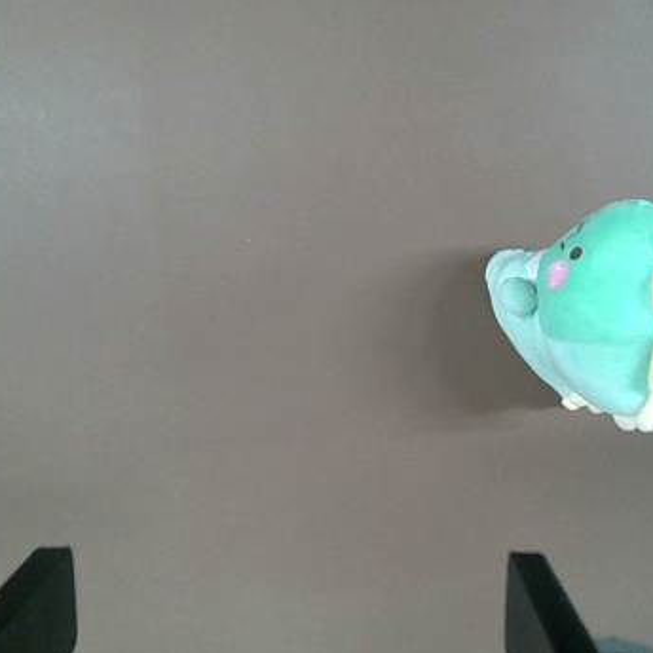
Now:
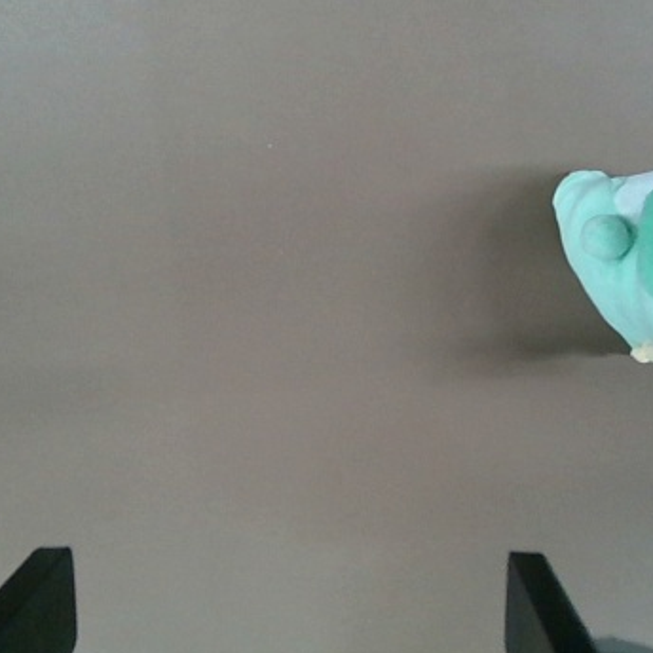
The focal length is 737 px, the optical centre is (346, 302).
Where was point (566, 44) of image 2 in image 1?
[484, 150]
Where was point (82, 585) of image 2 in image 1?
[87, 642]
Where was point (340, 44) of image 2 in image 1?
[303, 157]
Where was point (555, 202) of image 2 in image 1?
[486, 276]
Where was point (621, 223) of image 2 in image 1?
[527, 283]
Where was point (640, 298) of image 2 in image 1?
[544, 341]
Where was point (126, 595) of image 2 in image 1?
[126, 650]
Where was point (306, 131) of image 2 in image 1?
[278, 227]
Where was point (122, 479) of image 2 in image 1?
[124, 536]
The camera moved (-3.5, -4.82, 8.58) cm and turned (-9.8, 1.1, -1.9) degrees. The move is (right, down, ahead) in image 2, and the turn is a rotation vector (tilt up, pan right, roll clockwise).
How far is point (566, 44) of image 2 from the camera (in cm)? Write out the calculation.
Same point in image 1: (484, 150)
Lens distortion: small
Without the rotation = (484, 150) rotated by (9.8, -1.1, 1.9) degrees = (483, 18)
Parallax in x = 483 - 566 = -83 px
Pixels from centre = 483 - 346 = 137 px
Depth = (focal length * move right - pixels from centre * move ahead) / parallax = (737 * (-3.5) - 137 * 8.58) / (-83) = (-2579.5 - 1175.46) / (-83) = -3754.96 / (-83) = 45.2 cm
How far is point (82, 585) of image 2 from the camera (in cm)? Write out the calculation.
Same point in image 1: (87, 642)
Lens distortion: small
Without the rotation = (87, 642) rotated by (9.8, -1.1, 1.9) degrees = (78, 492)
Parallax in y = 492 - 585 = -93 px
Pixels from centre = 492 - 302 = 190 px
Depth = (focal length * move down - pixels from centre * move ahead) / parallax = (737 * (-4.82) - 190 * 8.58) / (-93) = (-3552.34 - 1630.2) / (-93) = -5182.54 / (-93) = 55.7 cm
